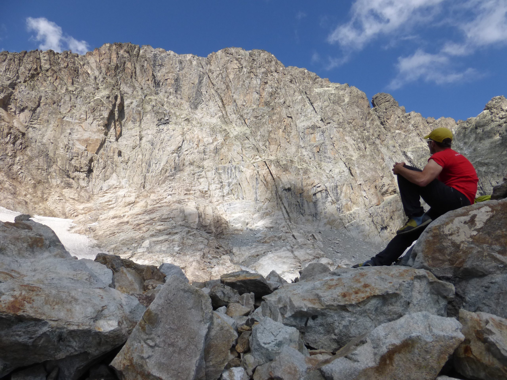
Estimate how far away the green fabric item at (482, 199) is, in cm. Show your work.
Opposite edges: (474, 200), (490, 196)
Actual size ~ 23.2 cm
Size in the image = sqrt((490 - 474)**2 + (200 - 196)**2) = 16 px
Focal length ~ 320 px
Depth = focal length * actual size / size in the image = 320 * 23.2 / 16 = 464.0 cm
